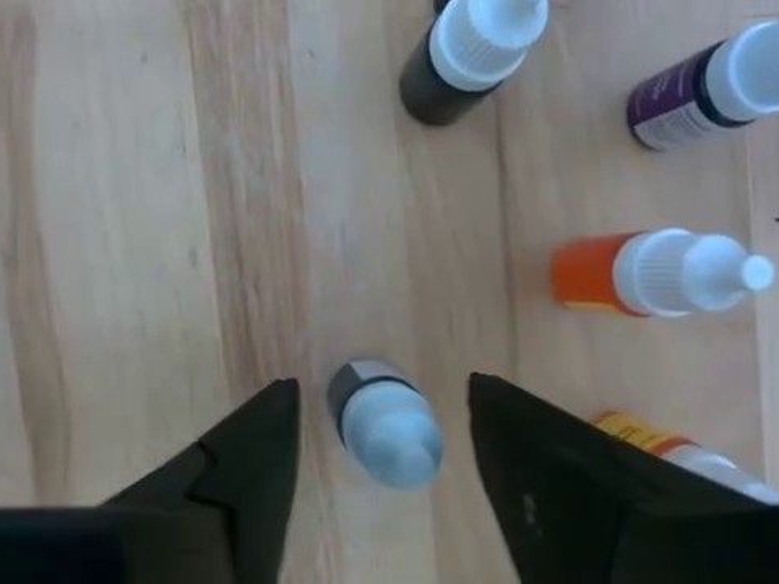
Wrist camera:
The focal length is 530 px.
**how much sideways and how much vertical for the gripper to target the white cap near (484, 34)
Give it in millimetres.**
That's 15 millimetres right and 66 millimetres up.

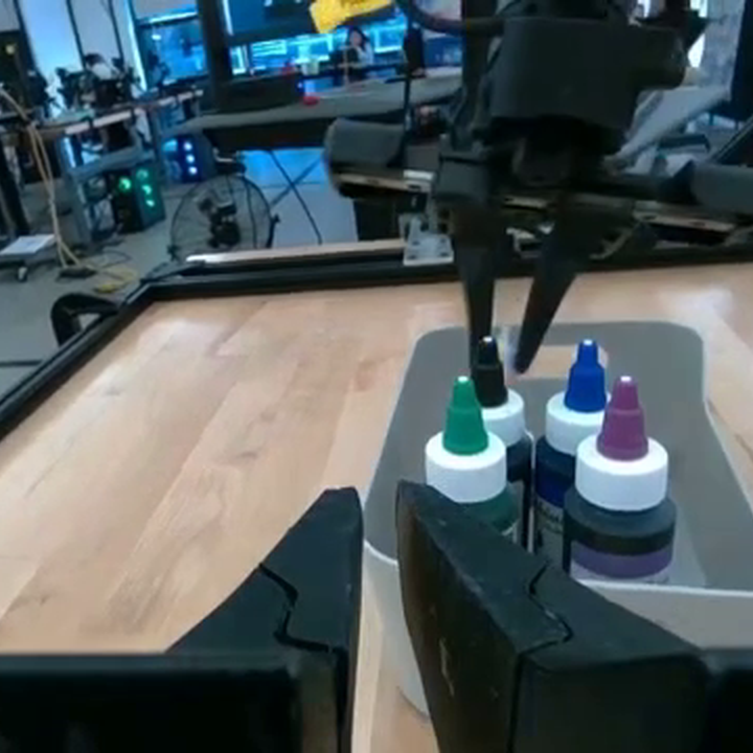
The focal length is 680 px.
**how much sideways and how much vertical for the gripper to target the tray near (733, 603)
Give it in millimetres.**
That's 110 millimetres right and 68 millimetres down.

